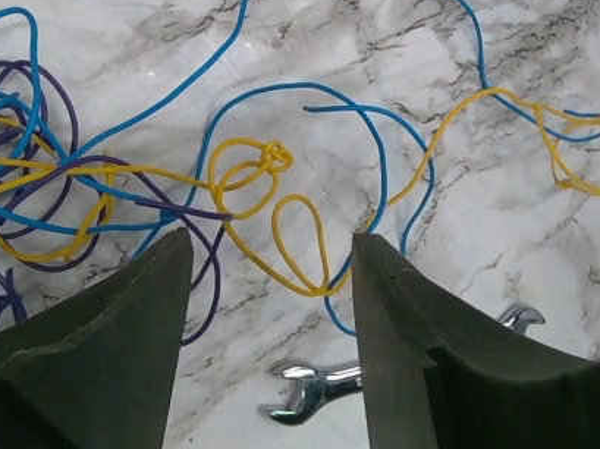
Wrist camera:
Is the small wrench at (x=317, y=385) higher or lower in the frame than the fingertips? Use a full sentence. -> In the frame, the small wrench at (x=317, y=385) appears lower than the fingertips.
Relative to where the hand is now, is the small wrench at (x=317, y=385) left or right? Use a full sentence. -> The small wrench at (x=317, y=385) lies to the gripper's right.
